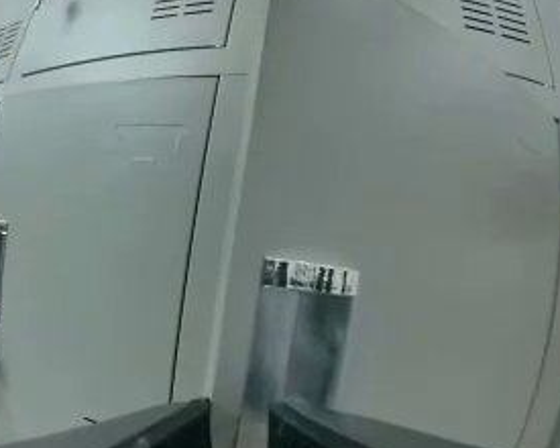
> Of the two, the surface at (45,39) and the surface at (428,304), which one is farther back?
surface at (45,39)
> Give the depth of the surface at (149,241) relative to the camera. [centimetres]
23.5
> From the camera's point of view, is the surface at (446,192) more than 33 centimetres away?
no
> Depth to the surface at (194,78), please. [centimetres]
25.2
